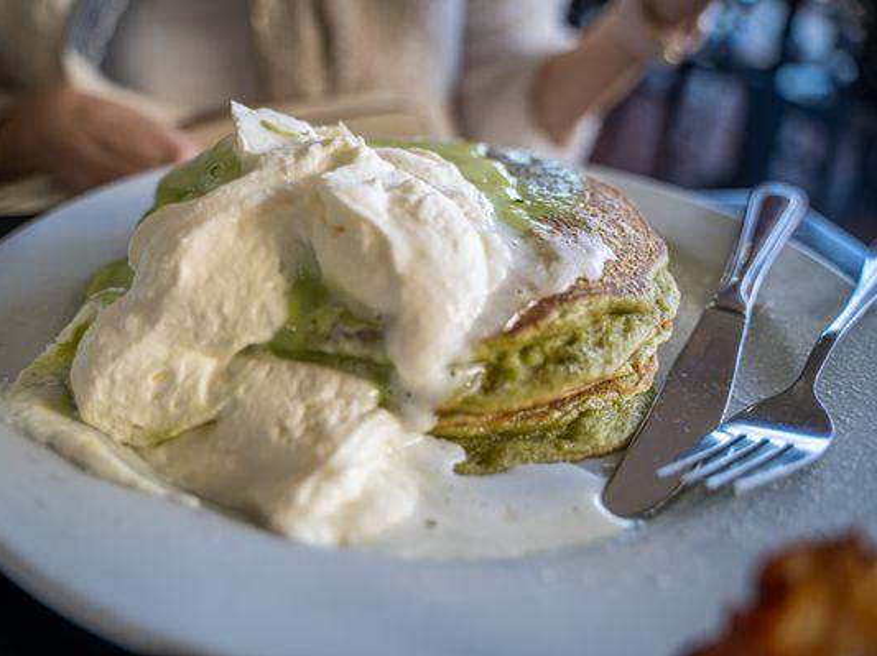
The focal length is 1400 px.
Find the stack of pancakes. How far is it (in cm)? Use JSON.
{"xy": [535, 354], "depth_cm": 44.1}
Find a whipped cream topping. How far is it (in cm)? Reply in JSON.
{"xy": [239, 306], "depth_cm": 43.1}
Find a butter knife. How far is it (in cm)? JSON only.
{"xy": [705, 357], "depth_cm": 49.5}
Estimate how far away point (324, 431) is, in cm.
41.8
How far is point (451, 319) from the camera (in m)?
0.42
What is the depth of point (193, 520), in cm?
39.7
